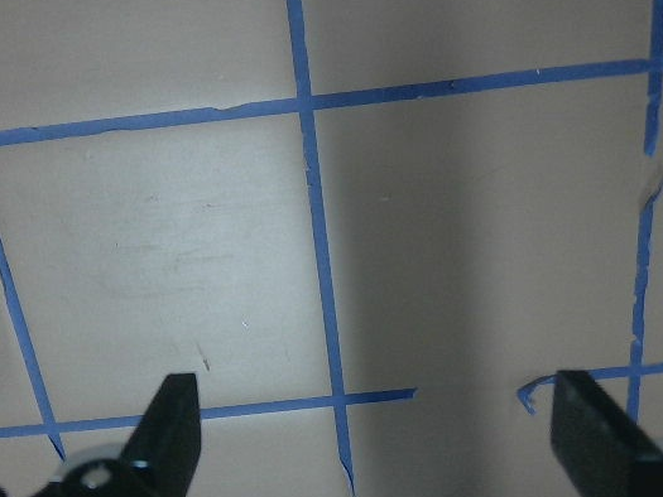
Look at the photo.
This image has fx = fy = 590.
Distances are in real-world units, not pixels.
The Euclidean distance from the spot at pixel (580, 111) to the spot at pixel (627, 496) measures 0.35 metres.
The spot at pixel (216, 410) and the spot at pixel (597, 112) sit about 0.36 metres from each other.
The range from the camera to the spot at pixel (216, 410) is 0.48 metres.
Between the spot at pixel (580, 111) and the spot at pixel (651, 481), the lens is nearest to the spot at pixel (651, 481).
